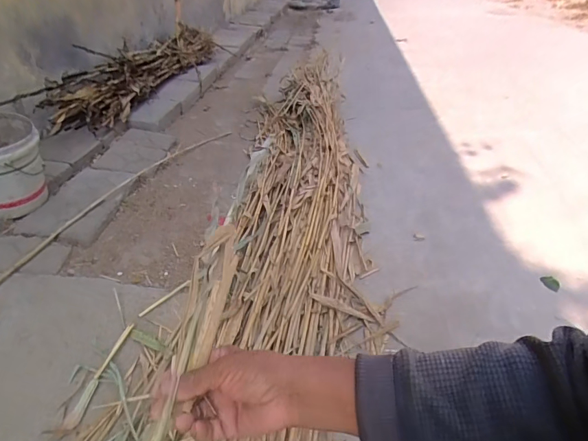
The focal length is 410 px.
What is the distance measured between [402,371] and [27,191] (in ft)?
4.446

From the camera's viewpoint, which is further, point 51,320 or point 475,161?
point 475,161

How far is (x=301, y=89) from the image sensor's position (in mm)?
2305

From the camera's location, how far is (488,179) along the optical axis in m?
1.765

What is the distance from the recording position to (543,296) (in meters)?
1.203

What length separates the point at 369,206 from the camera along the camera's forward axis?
1599 mm

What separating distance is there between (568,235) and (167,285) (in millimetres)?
1350

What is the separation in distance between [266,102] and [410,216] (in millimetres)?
1327

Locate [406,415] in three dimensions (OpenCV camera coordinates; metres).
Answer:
(0.090, 0.157, 0.336)

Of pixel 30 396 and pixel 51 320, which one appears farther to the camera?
pixel 51 320

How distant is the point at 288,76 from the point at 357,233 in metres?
1.542

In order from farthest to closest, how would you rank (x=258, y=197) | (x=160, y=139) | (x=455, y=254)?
1. (x=160, y=139)
2. (x=258, y=197)
3. (x=455, y=254)

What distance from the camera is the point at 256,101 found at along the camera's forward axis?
2679 mm

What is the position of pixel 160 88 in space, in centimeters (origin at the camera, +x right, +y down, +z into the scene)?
(-81.9, -80.9, 244.4)

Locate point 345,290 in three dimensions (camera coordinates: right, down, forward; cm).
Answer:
(14.7, 20.2, 118.2)

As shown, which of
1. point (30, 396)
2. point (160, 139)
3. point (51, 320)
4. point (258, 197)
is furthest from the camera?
point (160, 139)

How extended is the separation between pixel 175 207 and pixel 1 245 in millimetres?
599

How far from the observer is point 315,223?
1420 millimetres

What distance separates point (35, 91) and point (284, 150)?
1.129 m

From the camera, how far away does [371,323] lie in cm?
109.1

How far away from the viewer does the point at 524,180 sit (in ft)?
5.684

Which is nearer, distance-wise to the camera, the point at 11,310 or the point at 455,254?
the point at 11,310

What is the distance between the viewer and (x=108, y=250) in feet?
4.237
